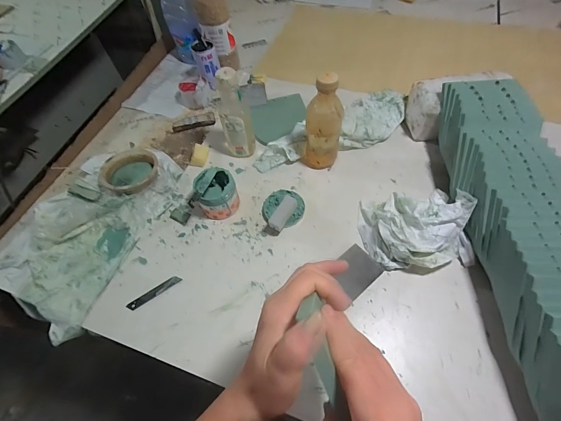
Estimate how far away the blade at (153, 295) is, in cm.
54.8
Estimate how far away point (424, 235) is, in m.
0.496
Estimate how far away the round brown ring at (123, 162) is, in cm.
69.2
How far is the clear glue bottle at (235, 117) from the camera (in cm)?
63.4
